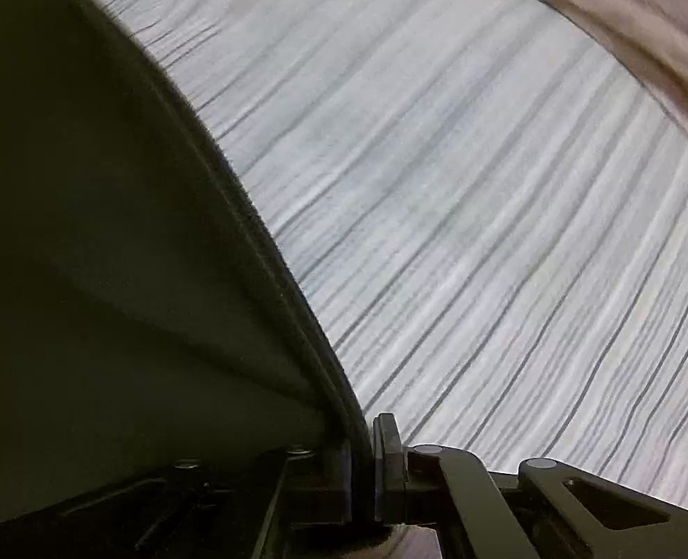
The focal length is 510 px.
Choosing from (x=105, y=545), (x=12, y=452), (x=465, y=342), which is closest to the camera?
(x=105, y=545)

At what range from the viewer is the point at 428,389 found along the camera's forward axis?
0.548 feet

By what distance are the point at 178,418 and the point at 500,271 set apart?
0.123 metres

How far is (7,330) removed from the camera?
0.129 m

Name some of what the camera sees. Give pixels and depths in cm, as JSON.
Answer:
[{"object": "garment", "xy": [19, 253], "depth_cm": 13.5}]

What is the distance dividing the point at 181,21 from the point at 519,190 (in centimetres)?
17.1

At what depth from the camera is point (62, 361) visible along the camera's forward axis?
128 millimetres

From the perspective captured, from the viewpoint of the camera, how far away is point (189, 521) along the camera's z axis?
0.234ft

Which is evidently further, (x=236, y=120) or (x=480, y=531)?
(x=236, y=120)

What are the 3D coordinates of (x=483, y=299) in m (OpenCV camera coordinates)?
(0.050, 0.007, 0.179)

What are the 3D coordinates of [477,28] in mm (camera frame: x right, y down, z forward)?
(64, -123, 222)

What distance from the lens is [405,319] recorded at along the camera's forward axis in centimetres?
17.4

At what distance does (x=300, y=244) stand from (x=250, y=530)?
124mm

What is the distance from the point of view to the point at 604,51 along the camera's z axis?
0.227 m

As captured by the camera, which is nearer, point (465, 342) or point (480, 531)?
point (480, 531)

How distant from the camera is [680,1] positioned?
7.85 inches

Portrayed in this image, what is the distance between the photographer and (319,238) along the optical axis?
0.180 m

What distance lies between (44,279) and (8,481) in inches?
2.44
